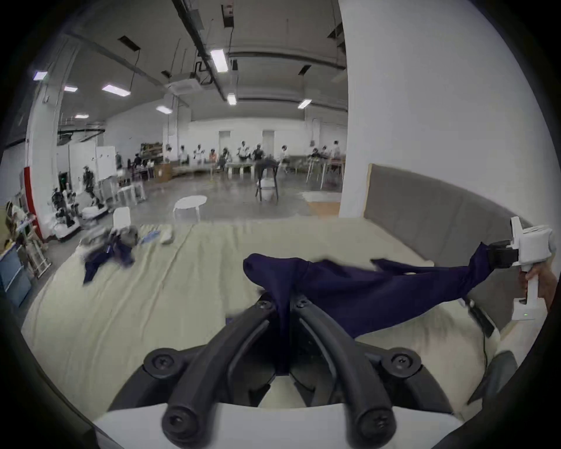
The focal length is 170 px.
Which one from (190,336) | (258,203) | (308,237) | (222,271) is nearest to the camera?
(190,336)

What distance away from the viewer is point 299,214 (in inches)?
97.40

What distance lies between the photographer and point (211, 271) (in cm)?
52.3

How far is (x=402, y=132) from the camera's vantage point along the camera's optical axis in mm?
686

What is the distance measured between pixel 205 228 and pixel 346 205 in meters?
1.18

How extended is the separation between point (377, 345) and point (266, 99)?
25.397 feet

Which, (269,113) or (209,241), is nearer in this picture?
(209,241)

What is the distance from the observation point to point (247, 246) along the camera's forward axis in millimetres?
678

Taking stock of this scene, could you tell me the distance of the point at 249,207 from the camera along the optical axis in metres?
2.72

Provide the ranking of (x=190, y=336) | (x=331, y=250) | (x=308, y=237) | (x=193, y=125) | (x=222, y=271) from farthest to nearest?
(x=193, y=125) → (x=308, y=237) → (x=331, y=250) → (x=222, y=271) → (x=190, y=336)

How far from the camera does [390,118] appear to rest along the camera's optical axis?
2.454 feet

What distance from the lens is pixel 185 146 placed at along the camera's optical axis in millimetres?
5886

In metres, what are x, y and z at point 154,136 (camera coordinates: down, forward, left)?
(-3.973, 5.353, 5.648)

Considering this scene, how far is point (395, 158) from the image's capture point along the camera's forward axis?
2.586 feet

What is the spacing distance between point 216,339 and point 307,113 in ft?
25.49

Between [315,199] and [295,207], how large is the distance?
0.62 meters

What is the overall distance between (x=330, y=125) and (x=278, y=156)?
2.77m

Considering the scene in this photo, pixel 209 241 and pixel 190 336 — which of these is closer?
pixel 190 336

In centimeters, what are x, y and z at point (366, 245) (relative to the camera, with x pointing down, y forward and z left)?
(9.5, 71.3, -40.4)

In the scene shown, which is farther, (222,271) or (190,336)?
(222,271)

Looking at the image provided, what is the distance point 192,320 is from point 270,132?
7.15m

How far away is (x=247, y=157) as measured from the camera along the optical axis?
21.254 feet

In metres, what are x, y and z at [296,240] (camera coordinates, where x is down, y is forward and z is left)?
(0.070, 0.741, -0.071)
